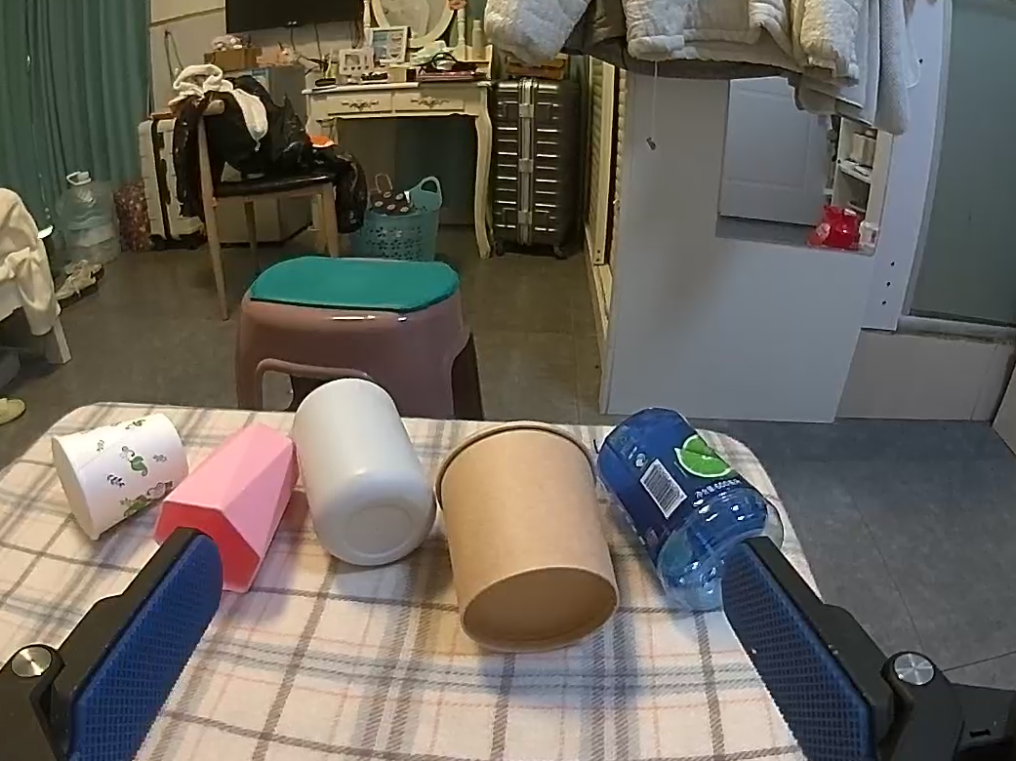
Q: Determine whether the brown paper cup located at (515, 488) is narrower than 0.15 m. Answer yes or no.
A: yes
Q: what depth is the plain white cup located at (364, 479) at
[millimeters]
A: around 299 mm
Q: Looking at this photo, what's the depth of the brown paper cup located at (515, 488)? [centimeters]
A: around 27.1 cm
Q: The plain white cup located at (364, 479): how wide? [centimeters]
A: around 6.5 cm
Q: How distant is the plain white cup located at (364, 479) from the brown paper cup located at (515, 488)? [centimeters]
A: around 8.0 cm
